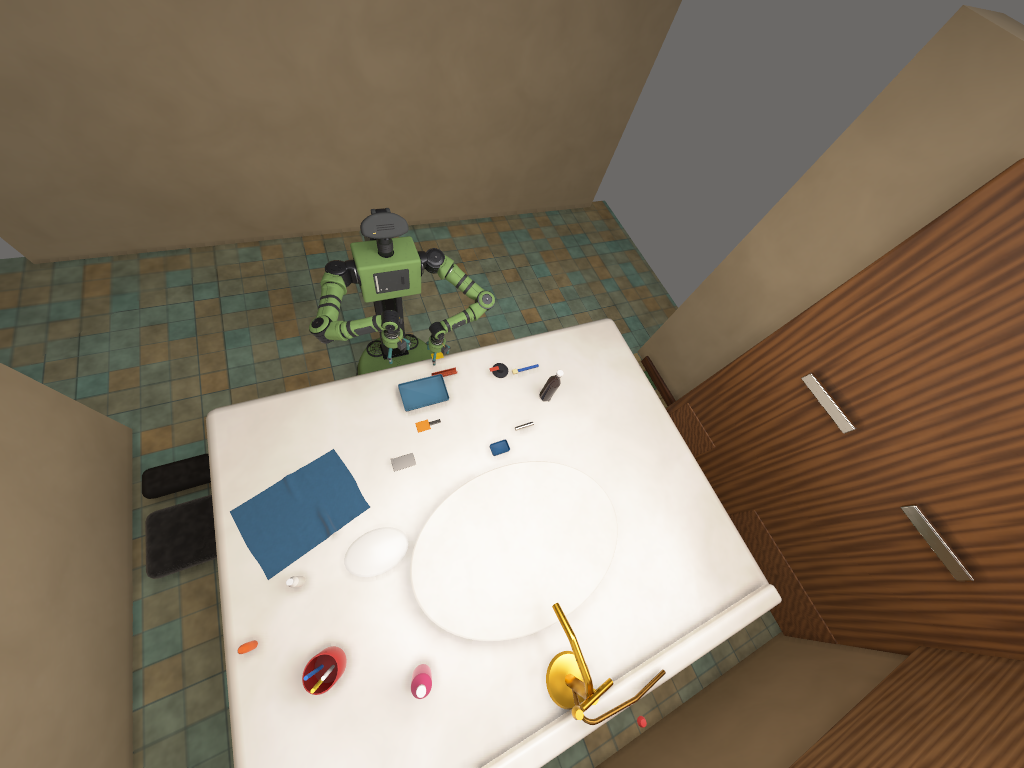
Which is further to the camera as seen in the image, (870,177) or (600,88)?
(600,88)

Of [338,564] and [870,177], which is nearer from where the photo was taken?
[338,564]

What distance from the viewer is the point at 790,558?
225.6cm

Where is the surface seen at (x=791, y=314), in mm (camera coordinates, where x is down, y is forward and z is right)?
(-396, 2100, 1591)

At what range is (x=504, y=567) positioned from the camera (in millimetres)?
1468

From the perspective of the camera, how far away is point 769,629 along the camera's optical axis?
248.4 cm

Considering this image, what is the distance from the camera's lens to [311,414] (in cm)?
167.8

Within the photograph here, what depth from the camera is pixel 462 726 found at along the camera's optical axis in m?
1.295

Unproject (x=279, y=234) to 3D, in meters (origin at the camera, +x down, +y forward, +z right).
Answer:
(-1.253, 3.091, -1.948)

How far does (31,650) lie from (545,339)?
2.472m

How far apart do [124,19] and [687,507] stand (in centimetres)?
369.5

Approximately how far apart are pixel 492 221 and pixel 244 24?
2184 mm

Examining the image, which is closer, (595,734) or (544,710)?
(544,710)

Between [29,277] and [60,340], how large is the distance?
0.616 m

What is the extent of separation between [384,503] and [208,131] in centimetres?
261.8

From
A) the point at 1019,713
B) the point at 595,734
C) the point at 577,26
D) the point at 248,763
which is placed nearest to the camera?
the point at 248,763

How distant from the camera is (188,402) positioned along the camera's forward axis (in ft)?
7.845

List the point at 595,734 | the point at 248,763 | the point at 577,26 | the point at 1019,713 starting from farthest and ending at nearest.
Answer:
the point at 577,26, the point at 595,734, the point at 1019,713, the point at 248,763

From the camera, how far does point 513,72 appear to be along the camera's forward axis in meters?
2.691

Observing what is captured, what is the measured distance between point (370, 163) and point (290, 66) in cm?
72.4

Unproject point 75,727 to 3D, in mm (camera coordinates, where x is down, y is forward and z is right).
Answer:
(1356, 1457, -1723)

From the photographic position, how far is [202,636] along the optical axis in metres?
1.895

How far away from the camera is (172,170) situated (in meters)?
2.430
